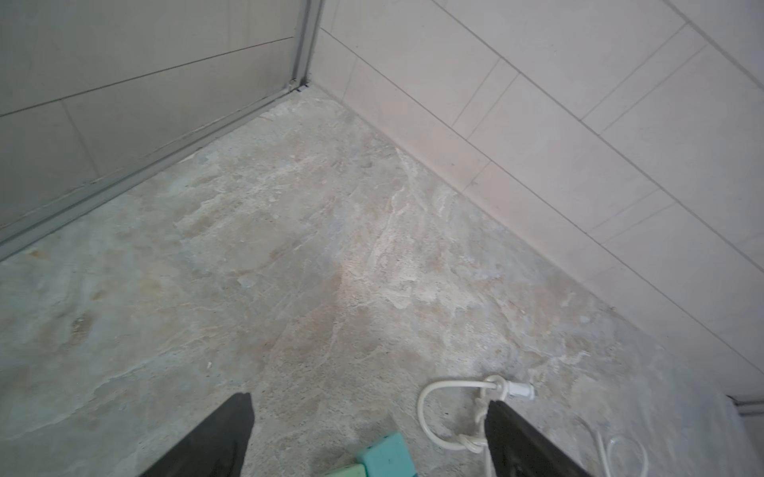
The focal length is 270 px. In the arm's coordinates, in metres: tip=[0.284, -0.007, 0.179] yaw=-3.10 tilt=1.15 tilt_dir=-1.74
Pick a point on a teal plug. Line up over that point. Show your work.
Teal plug: pixel (386, 458)
Where the gripper would land: (277, 441)
Error right in the image ≈ 0.088 m
Error up in the image ≈ -0.012 m
Image right, in the arm's axes = (cos(yaw), sin(yaw)) = (cos(-3.10), sin(-3.10)) = (-0.999, -0.042)
Image up, in the arm's axes = (-sin(yaw), cos(yaw)) = (0.042, -0.999)
Move = error right × image right + error up × image up = 0.088 × (-0.999, -0.042) + (-0.012) × (0.042, -0.999) = (-0.088, 0.008) m
New position = tip + move = (0.284, -0.007) + (-0.088, 0.008) = (0.196, 0.001) m
Length of the move = √((-0.088)² + 0.008²) = 0.088 m
Already lined up (within 0.02 m)? 0.088 ≥ 0.02, so no
